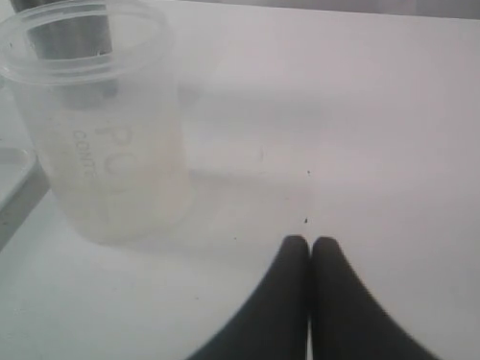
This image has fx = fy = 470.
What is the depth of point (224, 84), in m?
0.516
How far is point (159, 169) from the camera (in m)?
0.302
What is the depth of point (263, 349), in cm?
7.0
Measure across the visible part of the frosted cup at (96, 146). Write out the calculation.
Actual size ~ 16.2 cm
Endpoints: (78, 0), (108, 242)
Apparent size = sqrt((108 - 78)**2 + (242 - 0)**2) = 244 px
